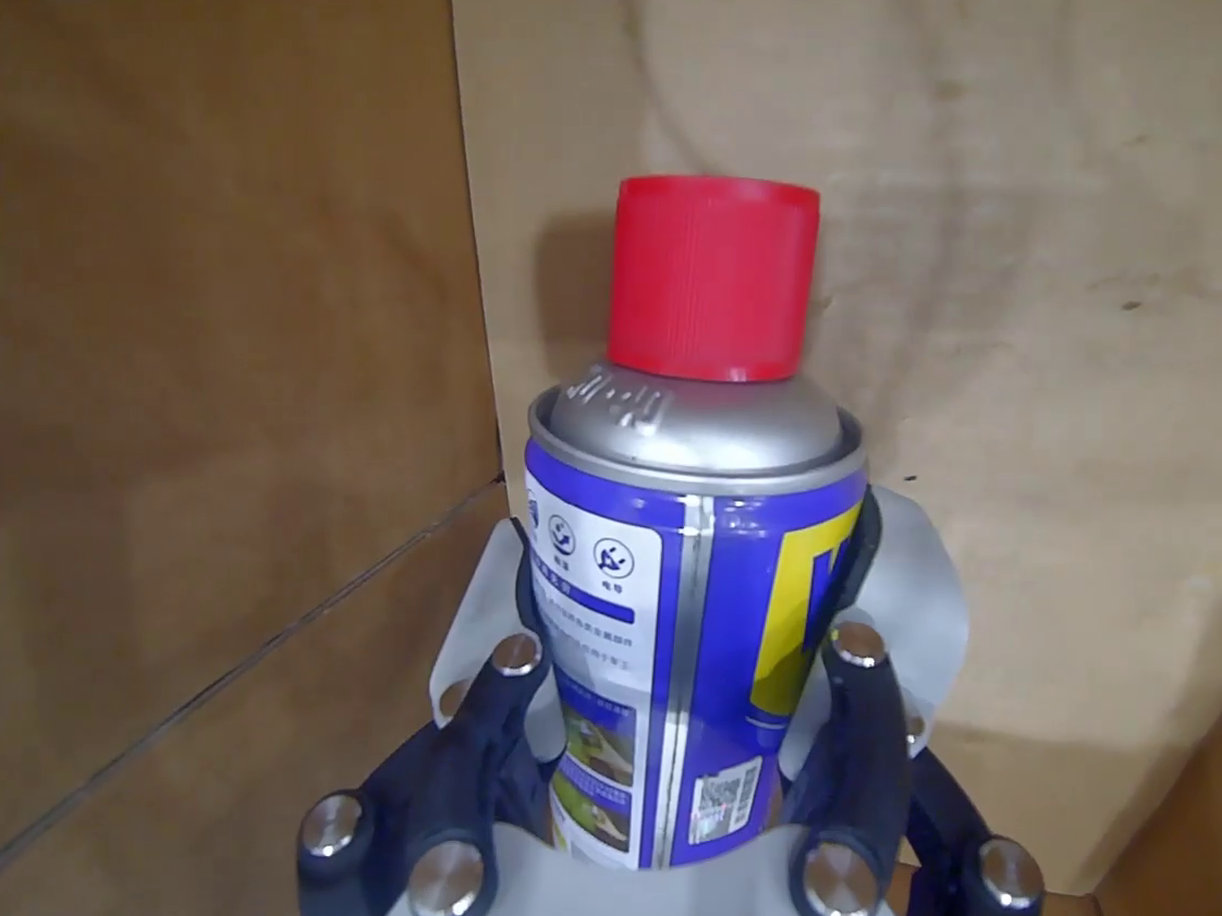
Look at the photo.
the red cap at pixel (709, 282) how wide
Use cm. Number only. 3
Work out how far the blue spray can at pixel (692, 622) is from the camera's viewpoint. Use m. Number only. 0.09
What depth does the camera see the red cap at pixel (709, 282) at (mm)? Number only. 78
